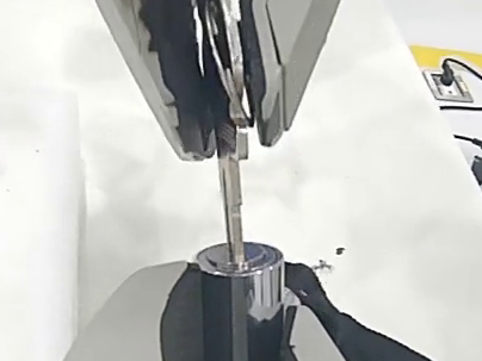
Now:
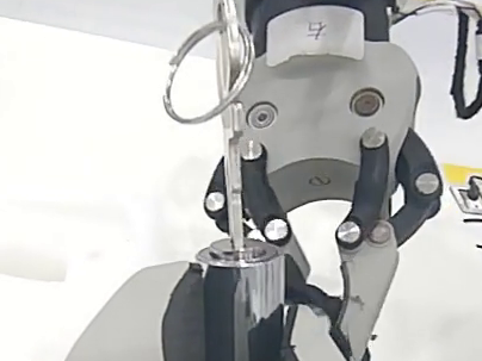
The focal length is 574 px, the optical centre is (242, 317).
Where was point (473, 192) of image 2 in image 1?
[446, 76]
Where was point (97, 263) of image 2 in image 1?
[0, 182]
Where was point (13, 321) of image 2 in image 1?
out of view
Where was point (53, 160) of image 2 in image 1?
out of view
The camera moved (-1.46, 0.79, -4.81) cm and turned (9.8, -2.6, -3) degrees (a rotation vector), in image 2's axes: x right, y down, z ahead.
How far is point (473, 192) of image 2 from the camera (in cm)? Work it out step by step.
Match in image 1: (446, 76)
Lens distortion: too large to triangulate
Depth ~ 170.3 cm
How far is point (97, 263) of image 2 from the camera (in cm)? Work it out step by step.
Match in image 1: (0, 182)
Lens distortion: small
With the camera's turn undone = (0, 182) rotated by (-9.8, 2.6, 3) degrees = (41, 273)
Shift in x = 41 - 97 = -56 px
Pixels from centre = 41 - 242 = -201 px
Depth = (focal length * move right - pixels from centre * move ahead) / shift = (574 * (-1.46) - (-201) * (-4.81)) / (-56) = (-838.04 - 966.81) / (-56) = -1804.85 / (-56) = 32.2 cm
